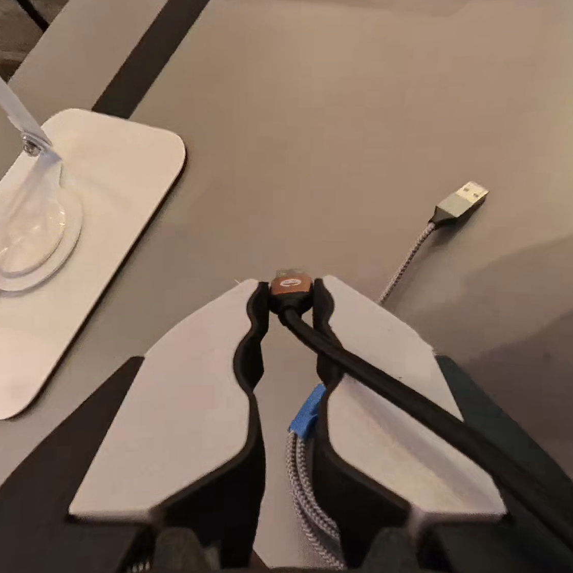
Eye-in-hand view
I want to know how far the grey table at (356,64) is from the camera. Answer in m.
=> Roughly 0.284m
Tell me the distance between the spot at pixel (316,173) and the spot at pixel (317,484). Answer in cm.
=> Roughly 21.3cm
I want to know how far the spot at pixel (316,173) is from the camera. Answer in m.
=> Roughly 0.258m
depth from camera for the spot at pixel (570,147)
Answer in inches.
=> Roughly 8.4in
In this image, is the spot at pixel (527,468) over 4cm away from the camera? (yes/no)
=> Yes
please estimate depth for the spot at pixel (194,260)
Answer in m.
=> Roughly 0.259m
